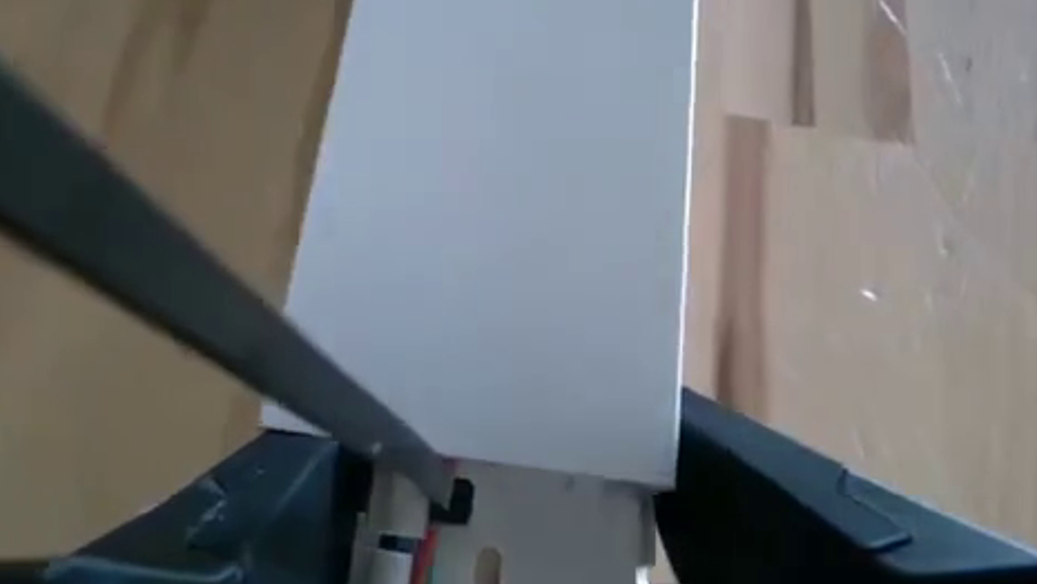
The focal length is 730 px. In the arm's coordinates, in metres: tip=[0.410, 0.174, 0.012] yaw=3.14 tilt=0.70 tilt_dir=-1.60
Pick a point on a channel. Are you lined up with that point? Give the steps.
Channel: at (634, 580)
Where the gripper would land, going straight down: (511, 415)
Gap right in the image ≈ 0.013 m
Gap up in the image ≈ -0.023 m
Image right, in the arm's axes = (cos(yaw), sin(yaw)) = (cos(3.14), sin(3.14)) = (-1.000, 0.002)
Image up, in the arm's axes = (-sin(yaw), cos(yaw)) = (-0.002, -1.000)
Move = gap right * image right + gap up * image up = 0.013 * (-1.000, 0.002) + (-0.023) * (-0.002, -1.000) = (-0.013, 0.023) m
Target = tip + move = (0.410, 0.174) + (-0.013, 0.023) = (0.397, 0.197) m
Distance to move = sqrt((-0.013)^2 + 0.023^2) = 0.026 m
Lined up (within 0.02 m)? 0.026 >= 0.02, so no
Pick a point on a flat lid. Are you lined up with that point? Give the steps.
Flat lid: at (507, 179)
Where the gripper would land, going straight down: (511, 415)
Gap right in the image ≈ -0.002 m
Gap up in the image ≈ 0.028 m
Image right, in the arm's axes = (cos(yaw), sin(yaw)) = (cos(3.14), sin(3.14)) = (-1.000, 0.002)
Image up, in the arm's axes = (-sin(yaw), cos(yaw)) = (-0.002, -1.000)
Move = gap right * image right + gap up * image up = -0.002 * (-1.000, 0.002) + 0.028 * (-0.002, -1.000) = (0.002, -0.028) m
Target = tip + move = (0.410, 0.174) + (0.002, -0.028) = (0.412, 0.146) m
Distance to move = sqrt(0.002^2 + (-0.028)^2) = 0.028 m
Lined up (within 0.02 m)? 0.028 >= 0.02, so no
